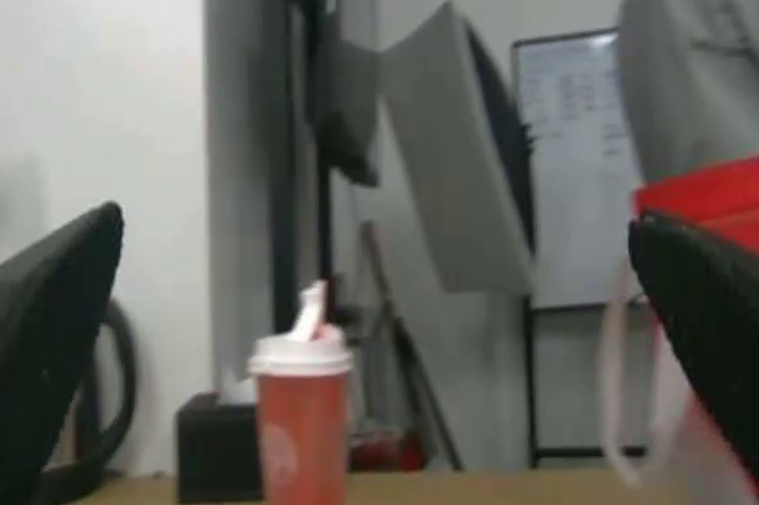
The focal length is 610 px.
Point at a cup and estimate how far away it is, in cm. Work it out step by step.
Location: (299, 373)
Edge pixels: (263, 475), (345, 475)
Apparent size = 345 - 263 = 82 px
Real size ≈ 6.8 cm
Distance = focal length · real size / apparent size = 610 · 6.8 / 82 = 50.6 cm
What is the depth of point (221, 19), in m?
1.03
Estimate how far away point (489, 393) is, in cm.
317.1
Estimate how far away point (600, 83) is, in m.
2.66
